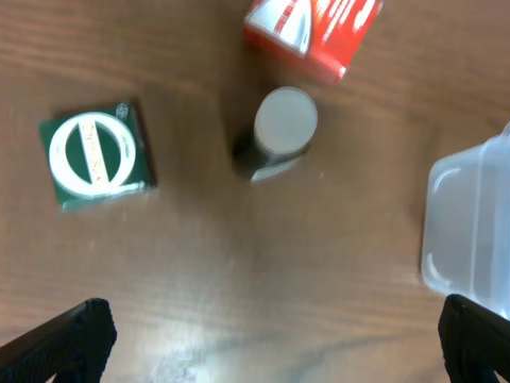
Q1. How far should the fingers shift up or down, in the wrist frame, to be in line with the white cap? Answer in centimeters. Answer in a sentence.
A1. From the hand camera's perspective, the white cap is offset from the gripper centerline by 2.7 cm up.

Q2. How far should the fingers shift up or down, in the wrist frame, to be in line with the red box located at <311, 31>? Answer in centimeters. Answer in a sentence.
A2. From the hand camera's perspective, the red box located at <311, 31> is offset from the gripper centerline by 6.7 cm up.

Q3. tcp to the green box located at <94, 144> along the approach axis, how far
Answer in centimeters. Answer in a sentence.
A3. To be level with the green box located at <94, 144>, the gripper must still advance 15.7 cm.

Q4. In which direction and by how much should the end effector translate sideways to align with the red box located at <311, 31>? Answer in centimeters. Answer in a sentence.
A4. Laterally, the red box located at <311, 31> lies away from the gripper tips by 3.3 cm to the right.

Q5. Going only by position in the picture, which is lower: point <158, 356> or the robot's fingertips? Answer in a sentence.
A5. In the picture, point <158, 356> appears lower than the robot's fingertips.

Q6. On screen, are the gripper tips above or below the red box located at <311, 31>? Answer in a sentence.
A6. In the picture, the gripper tips are below the red box located at <311, 31>.

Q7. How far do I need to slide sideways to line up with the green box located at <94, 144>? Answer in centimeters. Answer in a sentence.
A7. Lining my fingers up with the green box located at <94, 144> takes a sideways move of 12.0 cm to the left.

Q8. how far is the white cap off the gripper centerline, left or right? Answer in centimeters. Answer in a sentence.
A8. The side-to-side move that centers the gripper on the white cap is 0.9 cm to the right.

